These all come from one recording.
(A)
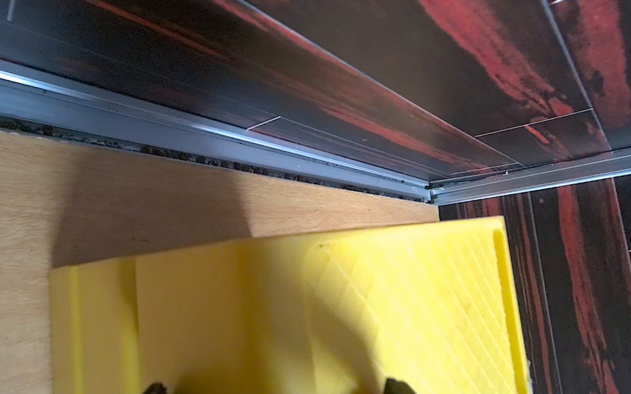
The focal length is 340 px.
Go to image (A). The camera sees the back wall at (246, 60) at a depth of 236 mm.
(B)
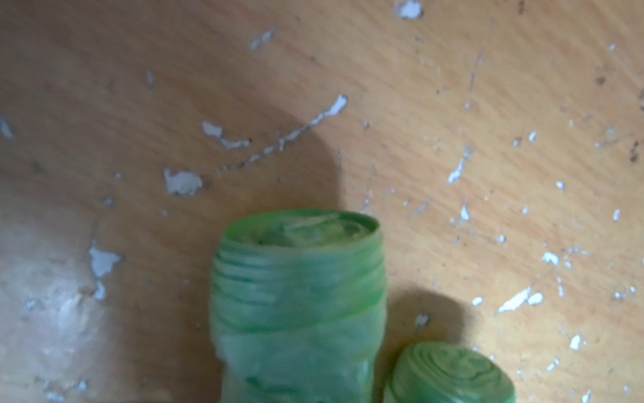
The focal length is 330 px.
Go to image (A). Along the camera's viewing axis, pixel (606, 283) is 594 mm out.
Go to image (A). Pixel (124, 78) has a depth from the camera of 245 mm.
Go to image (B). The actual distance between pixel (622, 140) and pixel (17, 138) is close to 181 mm.
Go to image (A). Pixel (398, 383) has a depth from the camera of 87 mm.
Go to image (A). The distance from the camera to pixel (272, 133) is 388 mm.
